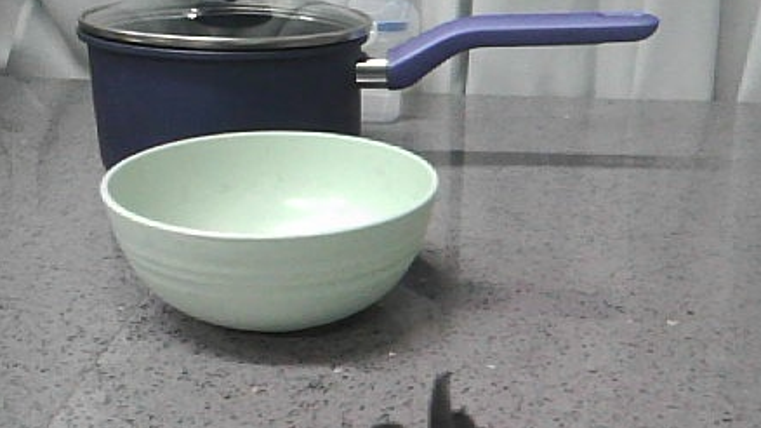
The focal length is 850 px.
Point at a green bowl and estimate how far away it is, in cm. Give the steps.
Position in the image: (280, 246)
Endpoints: (113, 231), (424, 231)
Span in the image = 424 − 113 = 311 px
Physical span ≈ 11.4 cm
Distance = focal length × physical span / span in the image = 850 × 11.4 / 311 = 31.2 cm
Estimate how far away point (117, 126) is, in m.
0.474
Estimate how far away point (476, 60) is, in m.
0.736
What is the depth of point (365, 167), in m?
0.398
